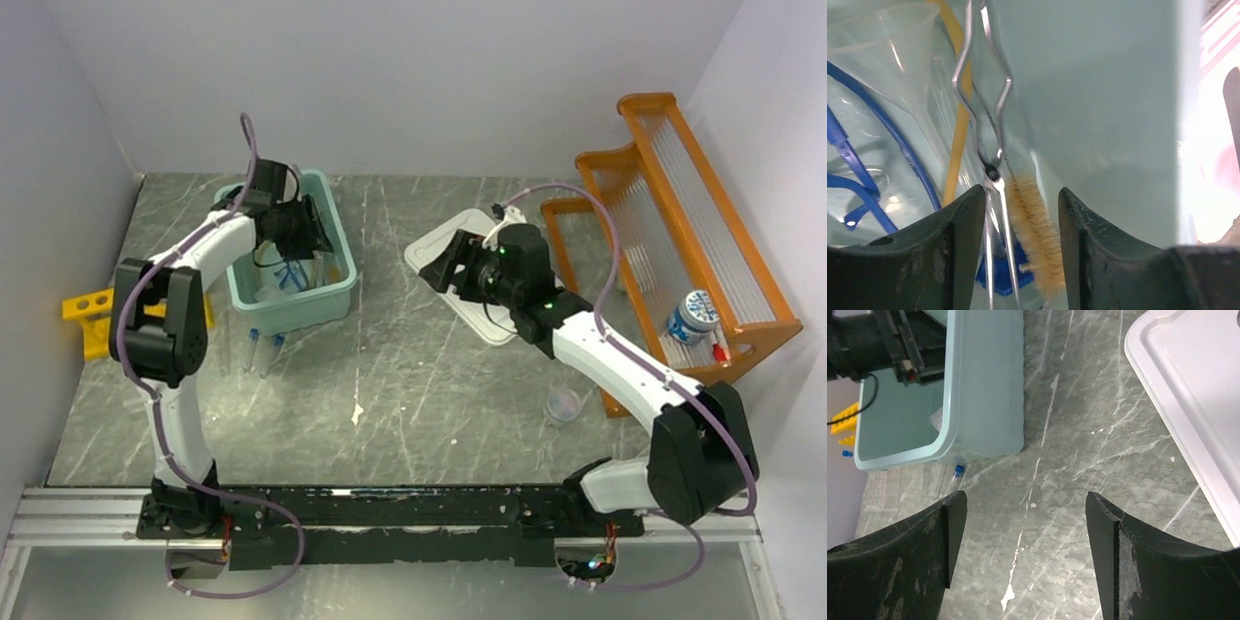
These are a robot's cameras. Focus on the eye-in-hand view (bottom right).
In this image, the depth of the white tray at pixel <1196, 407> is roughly 25.3 cm.
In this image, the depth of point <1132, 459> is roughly 29.7 cm.
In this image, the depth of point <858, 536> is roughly 68.4 cm.
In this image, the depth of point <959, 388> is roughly 27.2 cm.
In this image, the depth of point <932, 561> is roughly 10.0 cm.
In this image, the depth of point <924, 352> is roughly 29.6 cm.
